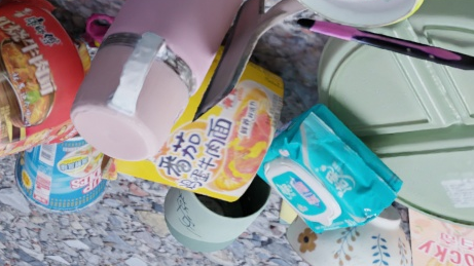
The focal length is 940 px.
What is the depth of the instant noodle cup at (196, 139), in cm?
75.0
